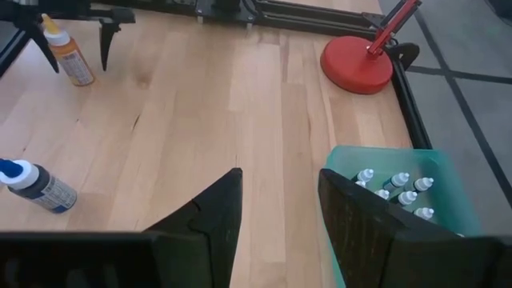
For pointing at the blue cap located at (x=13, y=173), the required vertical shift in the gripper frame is down.
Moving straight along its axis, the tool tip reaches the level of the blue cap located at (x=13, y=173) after 13.2 cm.
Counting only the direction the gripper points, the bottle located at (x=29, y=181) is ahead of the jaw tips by 13.8 cm.
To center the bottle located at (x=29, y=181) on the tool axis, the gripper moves 24.3 cm to the left and 7.3 cm down.
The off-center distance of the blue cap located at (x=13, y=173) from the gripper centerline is 25.0 cm to the left.
